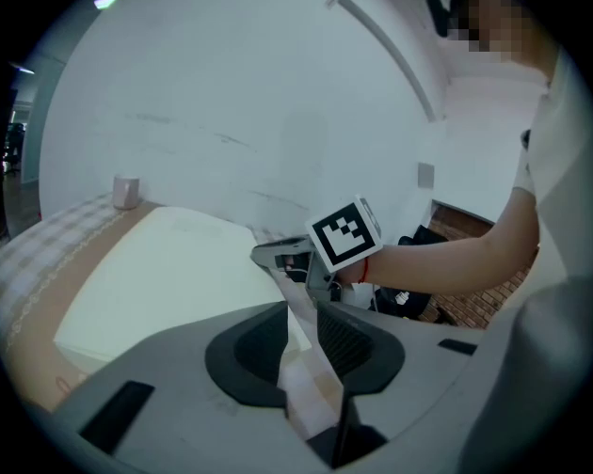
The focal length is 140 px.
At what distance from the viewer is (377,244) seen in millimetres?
131

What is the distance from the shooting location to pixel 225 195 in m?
0.49

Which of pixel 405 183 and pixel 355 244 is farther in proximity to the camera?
pixel 405 183

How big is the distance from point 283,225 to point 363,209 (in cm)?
52.1

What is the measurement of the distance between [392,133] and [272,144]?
0.76 meters

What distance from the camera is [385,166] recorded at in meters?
0.73

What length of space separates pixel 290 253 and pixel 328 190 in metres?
0.55

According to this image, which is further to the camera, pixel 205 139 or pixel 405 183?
pixel 405 183

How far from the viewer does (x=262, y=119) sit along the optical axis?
0.41 metres

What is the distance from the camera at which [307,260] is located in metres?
0.19

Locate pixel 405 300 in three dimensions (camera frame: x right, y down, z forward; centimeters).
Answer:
(80.5, 47.7, 85.1)

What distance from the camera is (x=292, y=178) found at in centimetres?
55.9

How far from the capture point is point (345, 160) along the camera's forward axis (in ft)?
2.01

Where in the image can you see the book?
[165,277]

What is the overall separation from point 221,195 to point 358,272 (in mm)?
511

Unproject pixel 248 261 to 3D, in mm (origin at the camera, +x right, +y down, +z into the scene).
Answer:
(-82, 43, 238)

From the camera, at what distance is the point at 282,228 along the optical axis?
64.0 centimetres
